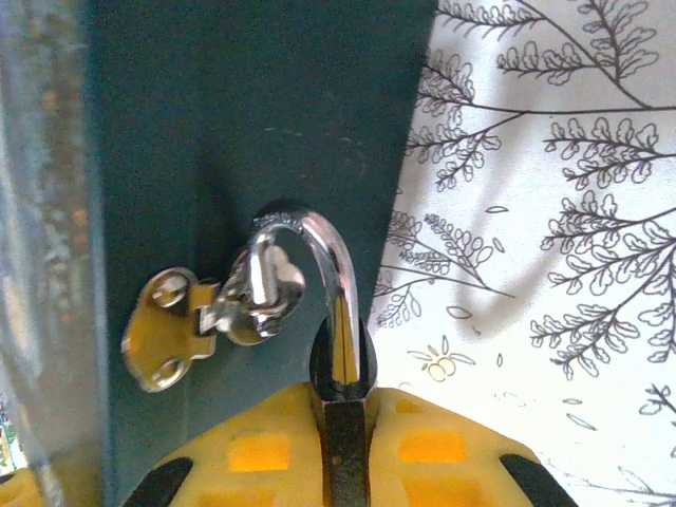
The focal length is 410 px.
**Find the distance between the padlock seen at 340,349 and the camera. No need to be exact.**
7 cm

**how far is it the brass hasp seen at 169,338 to the padlock seen at 340,349
No need to be exact.**
3 cm

**How far from the camera would you say the silvery shackle seen at 336,275 is? No need to be exact.**
7 cm

**How much extra depth does the spot at pixel 452,305 have over the spot at pixel 454,427? No need to be exact.**
3 cm

**What distance separates the brass hasp seen at 169,338 from the camera? No need to be exact.**
7 cm

